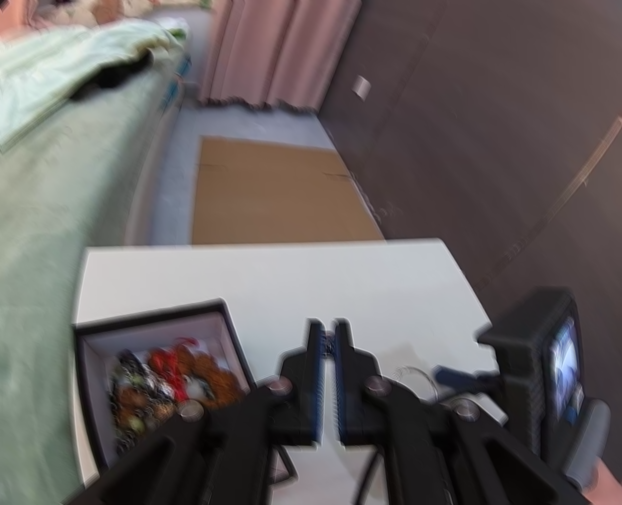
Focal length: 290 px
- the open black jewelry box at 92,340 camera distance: 13.3 cm
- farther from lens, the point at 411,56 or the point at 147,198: the point at 411,56
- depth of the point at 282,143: 130.3 cm
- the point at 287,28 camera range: 110.9 cm
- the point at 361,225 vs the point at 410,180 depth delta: 15.3 cm
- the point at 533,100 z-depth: 46.5 cm
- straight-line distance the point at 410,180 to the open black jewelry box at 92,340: 97.6 cm
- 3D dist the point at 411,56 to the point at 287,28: 68.1 cm
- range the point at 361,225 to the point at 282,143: 58.2 cm
